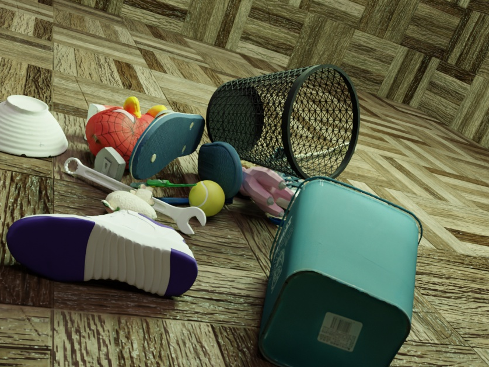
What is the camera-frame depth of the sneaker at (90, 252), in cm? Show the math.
Opposite edges: (6, 232), (196, 261)
Actual size across the line of sight ≈ 25.6 cm
Apparent size = sqrt((196 - 6)^2 + (261 - 232)^2) = 192 px
Focal length ≈ 540 px
Distance from the camera = focal length * actual size / apparent size = 540 * 25.6 / 192 = 72.0 cm
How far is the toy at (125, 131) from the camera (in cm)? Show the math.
Opposite edges: (91, 152), (167, 109)
Actual size across the line of sight ≈ 17.4 cm
Apparent size = sqrt((167 - 91)^2 + (152 - 109)^2) = 87 px
Distance from the camera = focal length * actual size / apparent size = 540 * 17.4 / 87 = 108.0 cm
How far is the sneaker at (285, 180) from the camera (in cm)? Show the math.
Opposite edges: (281, 147), (280, 216)
Actual size across the line of sight ≈ 15.6 cm
Apparent size = sqrt((281 - 280)^2 + (216 - 147)^2) = 69 px
Distance from the camera = focal length * actual size / apparent size = 540 * 15.6 / 69 = 122.1 cm
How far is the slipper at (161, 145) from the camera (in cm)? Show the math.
Opposite edges: (128, 163), (204, 118)
Actual size across the line of sight ≈ 16.3 cm
Apparent size = sqrt((204 - 128)^2 + (163 - 118)^2) = 88 px
Distance from the camera = focal length * actual size / apparent size = 540 * 16.3 / 88 = 100.0 cm
